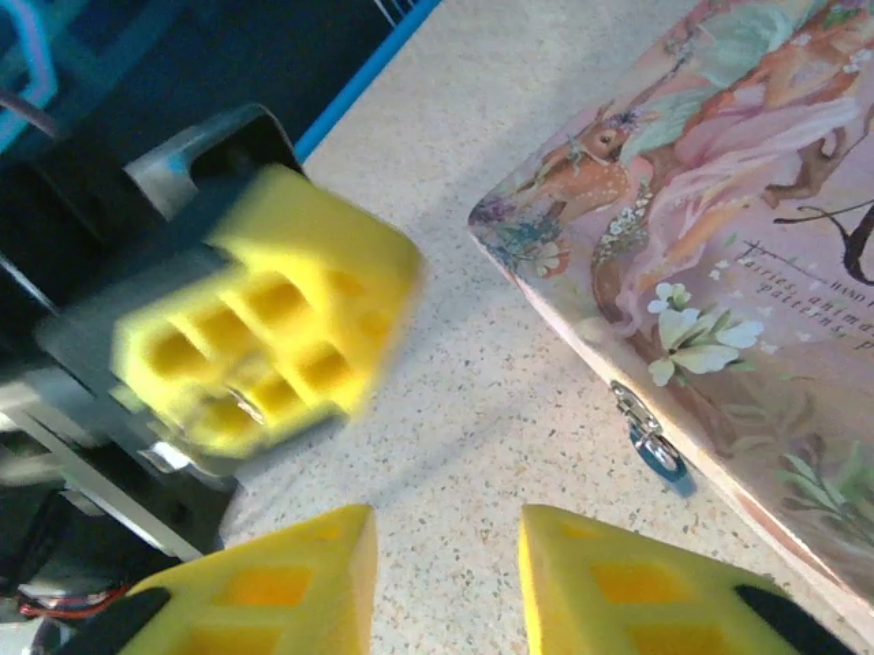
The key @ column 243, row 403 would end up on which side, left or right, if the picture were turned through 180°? Right.
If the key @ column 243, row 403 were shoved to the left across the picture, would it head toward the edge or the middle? The edge.
